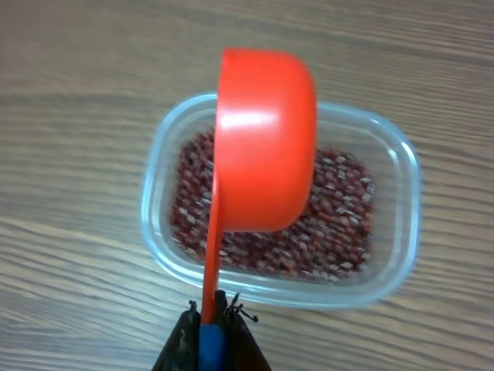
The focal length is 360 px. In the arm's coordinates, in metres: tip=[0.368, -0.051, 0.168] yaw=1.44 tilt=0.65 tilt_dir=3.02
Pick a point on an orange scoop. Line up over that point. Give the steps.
Orange scoop: pixel (265, 115)
Going straight down, the gripper lands at: (223, 299)
Gap right in the image ≈ 0.013 m
Gap up in the image ≈ 0.057 m
Image right, in the arm's axes = (cos(yaw), sin(yaw)) = (cos(1.44), sin(1.44)) = (0.130, 0.991)
Image up, in the arm's axes = (-sin(yaw), cos(yaw)) = (-0.991, 0.130)
Move = gap right * image right + gap up * image up = 0.013 * (0.130, 0.991) + 0.057 * (-0.991, 0.130) = (-0.055, 0.020) m
Target = tip + move = (0.368, -0.051) + (-0.055, 0.020) = (0.313, -0.031) m
Length of the move = sqrt((-0.055)^2 + 0.020^2) = 0.059 m
Already lined up (within 0.02 m)? 0.059 >= 0.02, so no
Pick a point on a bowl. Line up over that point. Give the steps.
Bowl: pixel (354, 129)
Going straight down, the gripper lands at: (223, 299)
Gap right in the image ≈ 0.081 m
Gap up in the image ≈ 0.104 m
Image right, in the arm's axes = (cos(yaw), sin(yaw)) = (cos(1.44), sin(1.44)) = (0.130, 0.991)
Image up, in the arm's axes = (-sin(yaw), cos(yaw)) = (-0.991, 0.130)
Move = gap right * image right + gap up * image up = 0.081 * (0.130, 0.991) + 0.104 * (-0.991, 0.130) = (-0.093, 0.094) m
Target = tip + move = (0.368, -0.051) + (-0.093, 0.094) = (0.275, 0.043) m
Length of the move = sqrt((-0.093)^2 + 0.094^2) = 0.132 m
Already lined up (within 0.02 m)? 0.132 >= 0.02, so no
